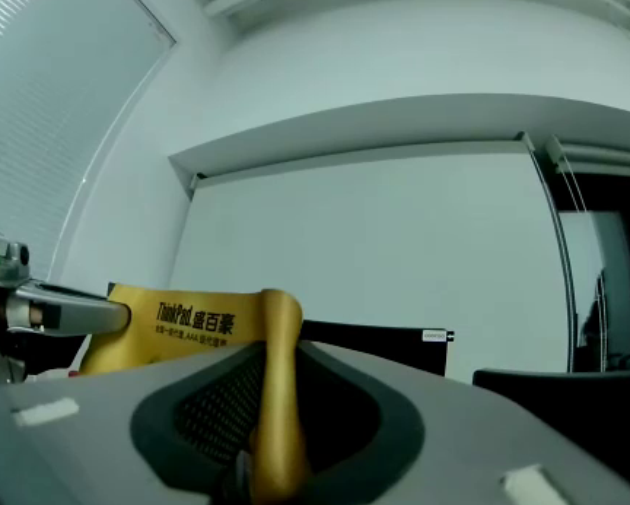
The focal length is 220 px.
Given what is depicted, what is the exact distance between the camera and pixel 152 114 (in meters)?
0.651

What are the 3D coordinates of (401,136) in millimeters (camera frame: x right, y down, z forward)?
(281, -358, 630)

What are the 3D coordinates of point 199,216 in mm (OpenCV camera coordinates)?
(-459, -140, 794)

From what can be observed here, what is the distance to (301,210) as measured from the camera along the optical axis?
67.2 centimetres

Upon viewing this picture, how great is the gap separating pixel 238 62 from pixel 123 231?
103.8 centimetres

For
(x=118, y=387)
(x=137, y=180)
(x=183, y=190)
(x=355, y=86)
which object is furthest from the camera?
(x=183, y=190)

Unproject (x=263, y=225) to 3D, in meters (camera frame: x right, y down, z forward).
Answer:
(-0.167, -0.087, 0.694)

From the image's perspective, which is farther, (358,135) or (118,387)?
(358,135)

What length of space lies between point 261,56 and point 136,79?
0.603 m

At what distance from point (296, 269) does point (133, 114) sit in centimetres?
84.2

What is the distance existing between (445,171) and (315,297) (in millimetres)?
513

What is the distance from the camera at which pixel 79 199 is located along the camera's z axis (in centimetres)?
44.3

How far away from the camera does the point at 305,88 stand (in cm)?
63.2

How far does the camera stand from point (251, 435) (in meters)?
0.092

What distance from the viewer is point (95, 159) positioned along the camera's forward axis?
0.479m

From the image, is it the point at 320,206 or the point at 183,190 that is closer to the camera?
the point at 320,206

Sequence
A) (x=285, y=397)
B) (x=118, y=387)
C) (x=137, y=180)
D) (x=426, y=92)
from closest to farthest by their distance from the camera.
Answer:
(x=118, y=387)
(x=285, y=397)
(x=426, y=92)
(x=137, y=180)

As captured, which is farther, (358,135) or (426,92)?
(358,135)

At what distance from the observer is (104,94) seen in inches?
18.03

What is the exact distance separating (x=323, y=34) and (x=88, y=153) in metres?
1.096

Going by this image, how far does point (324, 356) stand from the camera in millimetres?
99

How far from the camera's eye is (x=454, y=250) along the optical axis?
0.521m

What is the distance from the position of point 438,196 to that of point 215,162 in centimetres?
80.3
